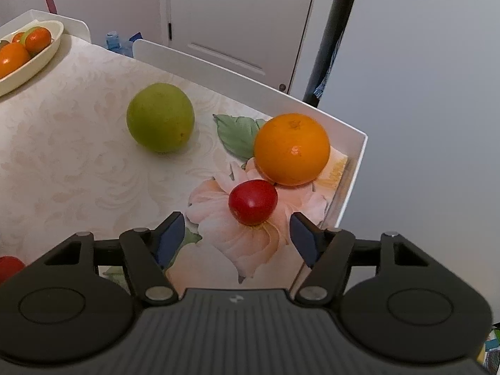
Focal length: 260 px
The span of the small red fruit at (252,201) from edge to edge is 3.4cm.
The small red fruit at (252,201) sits 16.9cm from the camera.
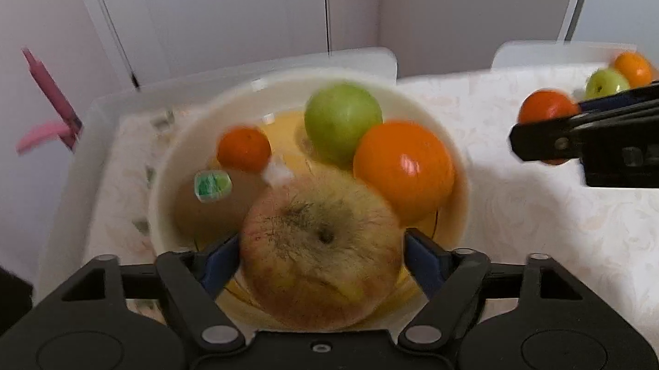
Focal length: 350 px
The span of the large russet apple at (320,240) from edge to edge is 6.1cm.
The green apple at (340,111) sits 21.0cm from the camera.
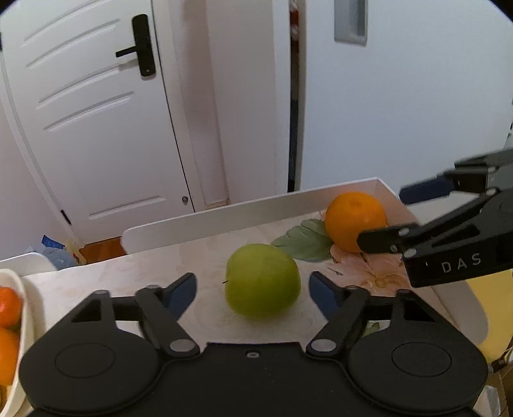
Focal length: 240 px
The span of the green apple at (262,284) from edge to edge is 5.0cm.
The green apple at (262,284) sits 14.7cm from the camera.
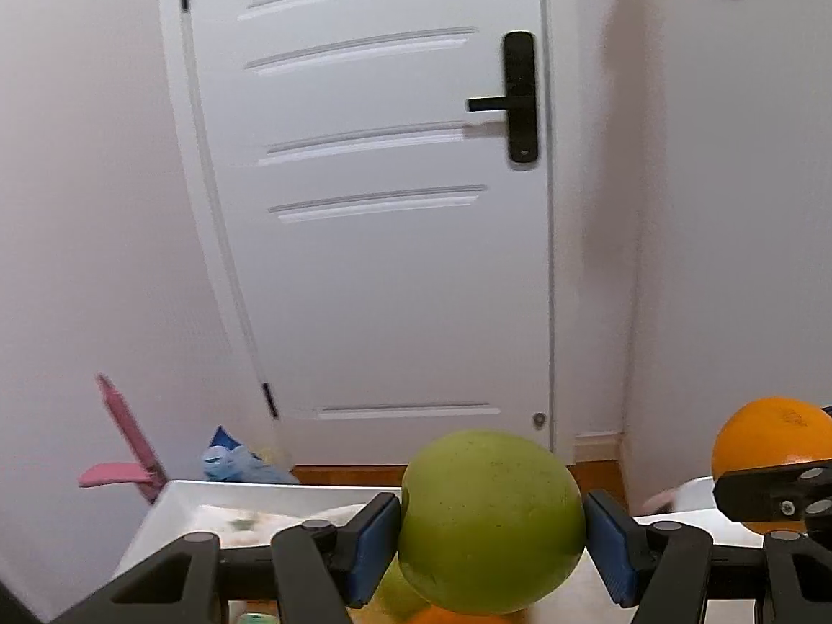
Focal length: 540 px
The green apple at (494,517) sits 12.2cm from the camera.
